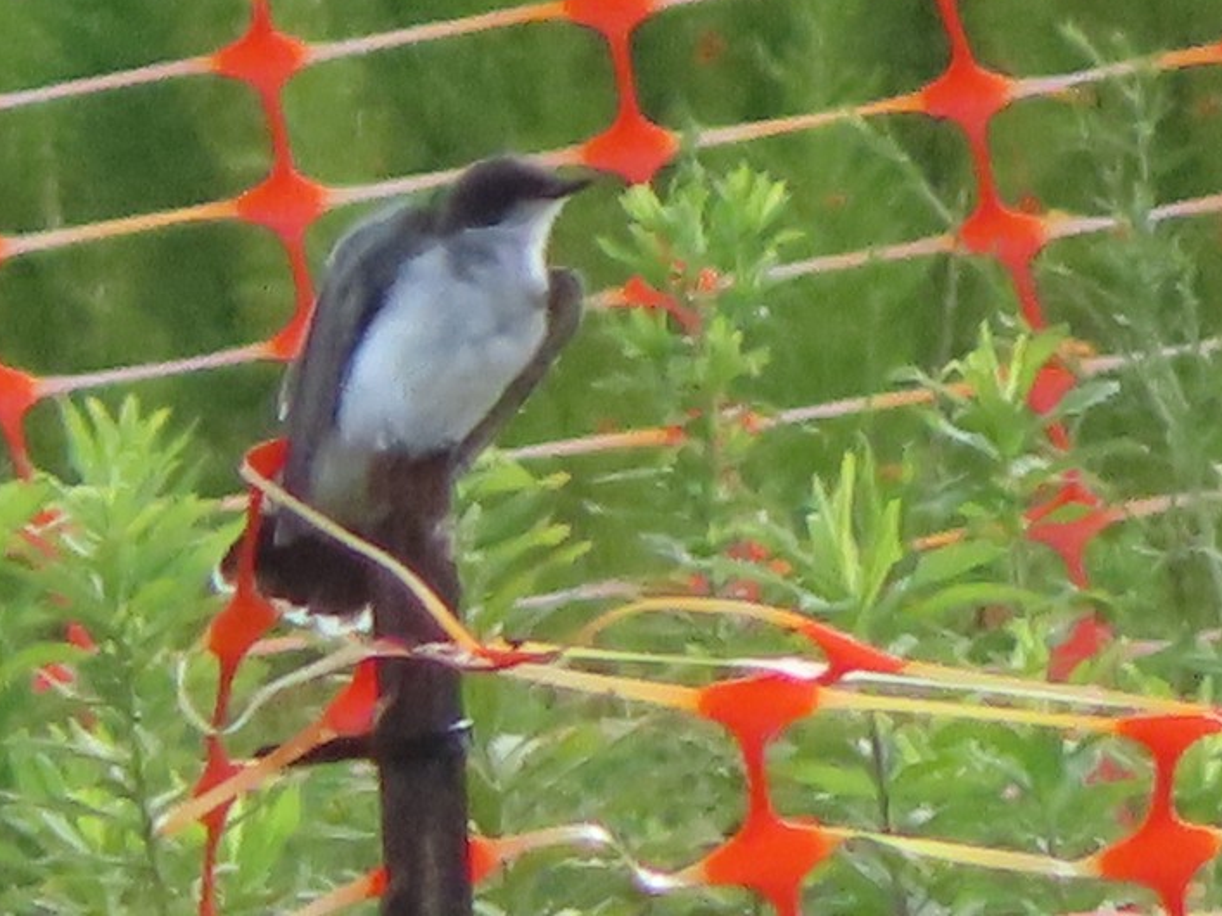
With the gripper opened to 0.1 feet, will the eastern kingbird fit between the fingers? no
